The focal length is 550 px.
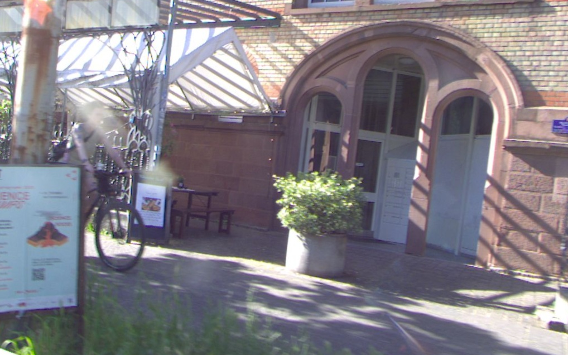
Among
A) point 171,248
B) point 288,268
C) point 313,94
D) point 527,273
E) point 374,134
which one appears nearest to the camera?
point 288,268

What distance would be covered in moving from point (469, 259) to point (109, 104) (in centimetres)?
877

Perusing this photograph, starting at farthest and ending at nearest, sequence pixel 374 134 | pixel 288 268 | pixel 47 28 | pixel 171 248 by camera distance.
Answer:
pixel 374 134 → pixel 171 248 → pixel 288 268 → pixel 47 28

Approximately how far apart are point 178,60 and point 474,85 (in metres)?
5.18

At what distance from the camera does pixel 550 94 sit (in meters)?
9.49

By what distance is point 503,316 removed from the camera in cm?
599

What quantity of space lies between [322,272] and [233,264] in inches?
44.0

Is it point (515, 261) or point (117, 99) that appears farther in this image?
point (117, 99)

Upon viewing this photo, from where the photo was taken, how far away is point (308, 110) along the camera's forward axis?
1194 cm

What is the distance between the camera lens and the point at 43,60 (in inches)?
126

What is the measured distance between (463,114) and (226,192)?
537cm

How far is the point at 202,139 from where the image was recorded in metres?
12.2

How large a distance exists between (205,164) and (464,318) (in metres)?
7.47

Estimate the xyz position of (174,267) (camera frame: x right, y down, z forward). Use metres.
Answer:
(-1.30, 1.02, 6.40)

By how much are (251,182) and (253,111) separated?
1.43 m

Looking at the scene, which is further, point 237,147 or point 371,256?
point 237,147

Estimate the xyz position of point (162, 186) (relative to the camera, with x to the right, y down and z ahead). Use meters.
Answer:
(-1.79, 0.12, 7.95)

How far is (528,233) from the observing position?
371 inches

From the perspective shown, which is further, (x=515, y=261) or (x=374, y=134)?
(x=374, y=134)

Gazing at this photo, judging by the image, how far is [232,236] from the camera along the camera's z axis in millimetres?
9789

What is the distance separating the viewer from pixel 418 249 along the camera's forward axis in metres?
10.3

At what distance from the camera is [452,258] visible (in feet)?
35.2

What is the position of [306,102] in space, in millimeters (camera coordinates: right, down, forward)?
(422, -1490, 11506)
